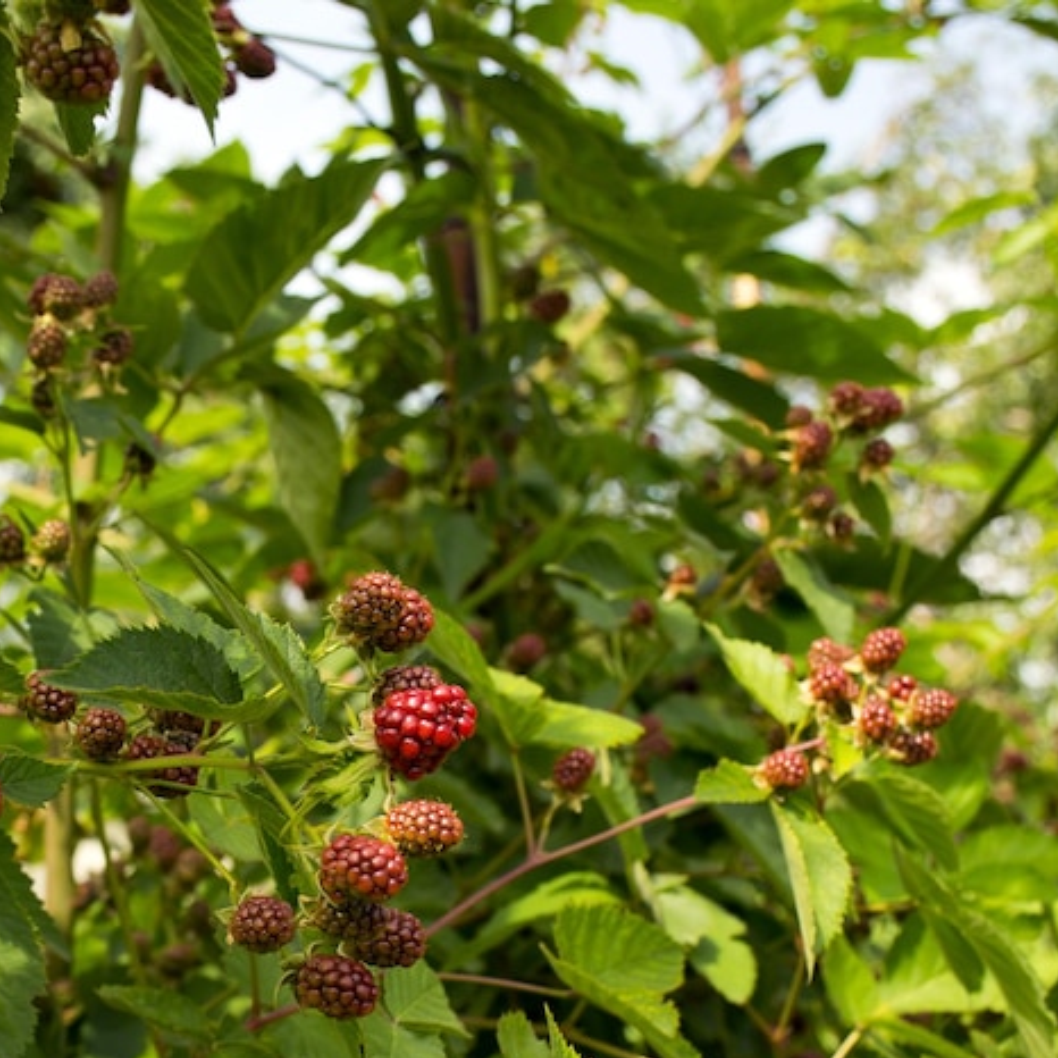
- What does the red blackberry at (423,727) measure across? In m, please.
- About 0.020 m across.
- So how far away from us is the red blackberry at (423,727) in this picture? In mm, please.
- I'd say 449 mm.
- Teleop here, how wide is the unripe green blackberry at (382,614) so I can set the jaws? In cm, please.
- Around 1.5 cm, I'd say.
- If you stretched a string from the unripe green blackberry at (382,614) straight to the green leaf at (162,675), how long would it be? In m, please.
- Roughly 0.048 m.
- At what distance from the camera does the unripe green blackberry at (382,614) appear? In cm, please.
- 47.0 cm or so.
